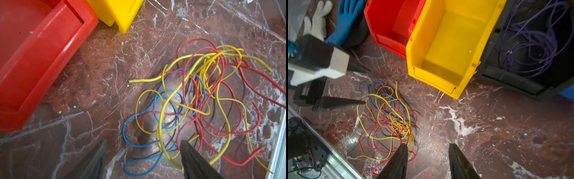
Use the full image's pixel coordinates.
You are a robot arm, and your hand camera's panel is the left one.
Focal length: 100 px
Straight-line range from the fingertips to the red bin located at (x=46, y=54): 11.2 cm.
